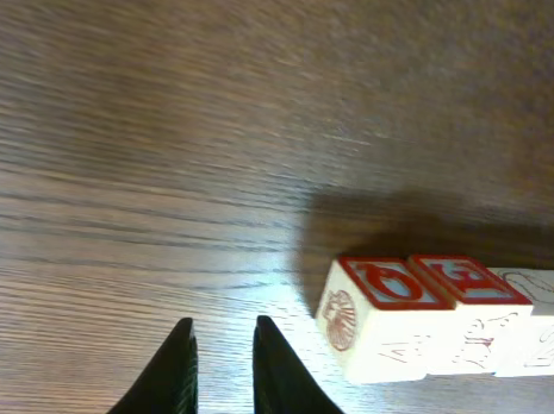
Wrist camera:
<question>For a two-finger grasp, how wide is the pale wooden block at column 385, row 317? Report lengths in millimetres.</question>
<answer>45 millimetres</answer>
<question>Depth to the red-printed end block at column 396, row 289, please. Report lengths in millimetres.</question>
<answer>126 millimetres</answer>
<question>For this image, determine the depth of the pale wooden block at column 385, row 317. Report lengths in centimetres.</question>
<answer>11.6 centimetres</answer>
